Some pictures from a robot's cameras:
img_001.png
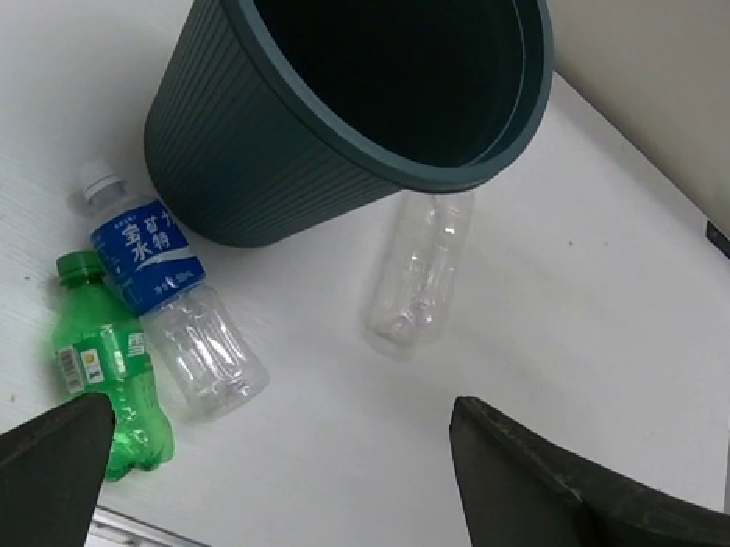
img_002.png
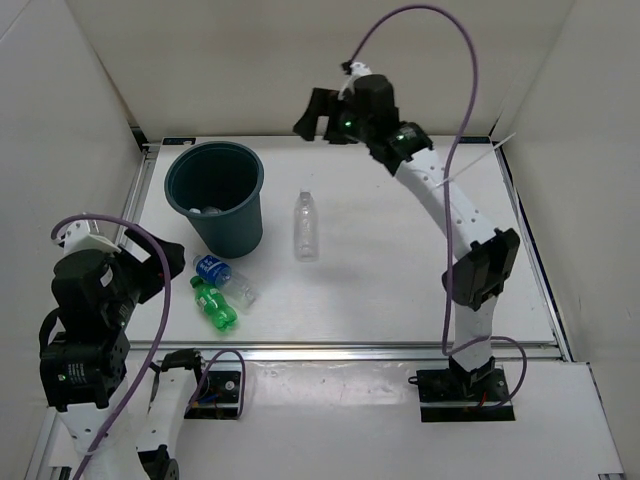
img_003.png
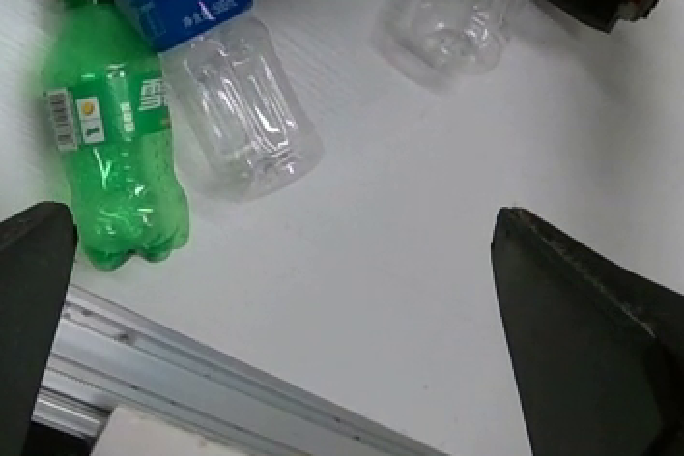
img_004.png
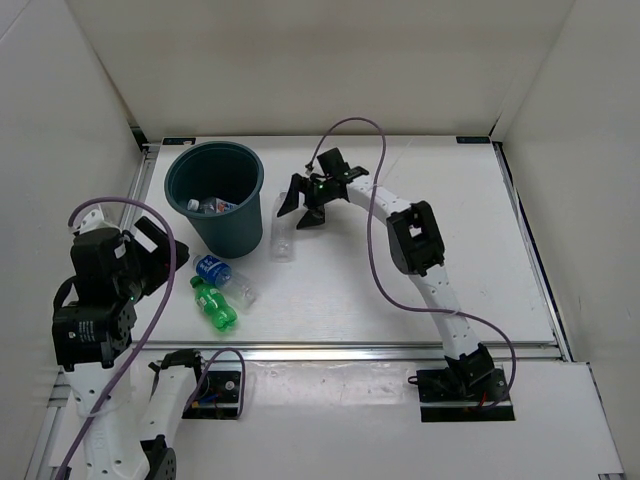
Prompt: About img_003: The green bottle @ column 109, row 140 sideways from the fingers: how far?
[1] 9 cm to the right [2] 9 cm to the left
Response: [2]

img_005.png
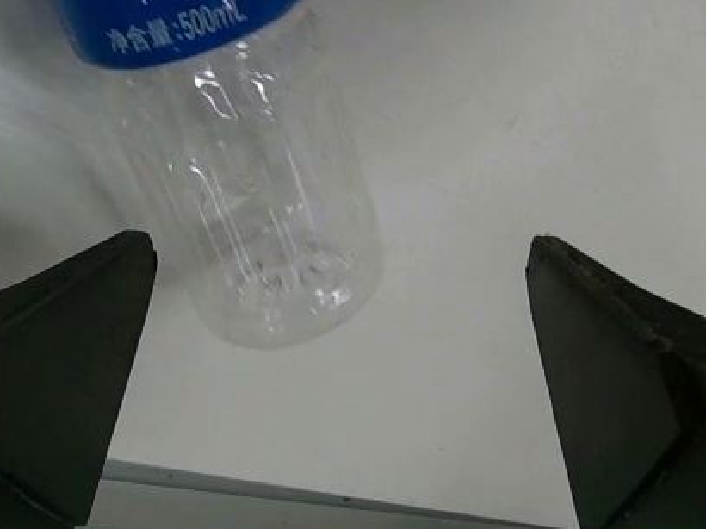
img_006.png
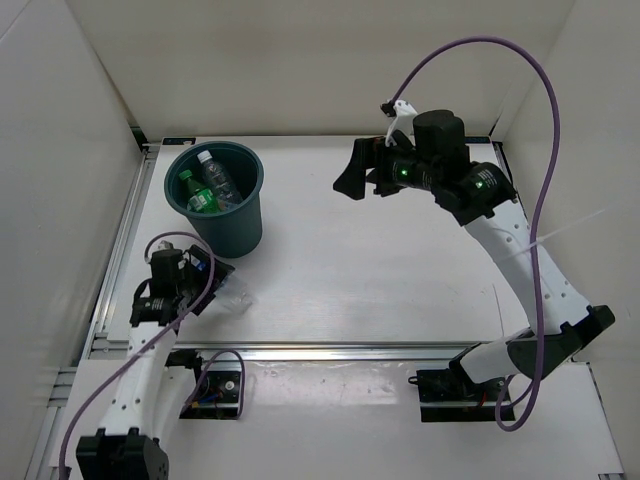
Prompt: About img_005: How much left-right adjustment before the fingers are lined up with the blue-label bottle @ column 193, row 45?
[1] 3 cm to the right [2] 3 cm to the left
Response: [2]

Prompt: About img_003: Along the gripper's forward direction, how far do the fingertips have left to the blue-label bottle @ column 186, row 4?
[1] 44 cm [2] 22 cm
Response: [2]

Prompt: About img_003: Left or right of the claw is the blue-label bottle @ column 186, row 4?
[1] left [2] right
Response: [1]

